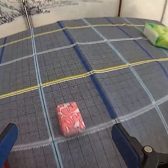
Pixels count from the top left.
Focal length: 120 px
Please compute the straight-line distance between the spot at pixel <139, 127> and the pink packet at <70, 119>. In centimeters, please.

Looks like 12.2 cm.

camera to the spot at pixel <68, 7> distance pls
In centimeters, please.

I'd estimate 48.4 cm.

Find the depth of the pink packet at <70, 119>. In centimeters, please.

I'd estimate 16.0 cm.

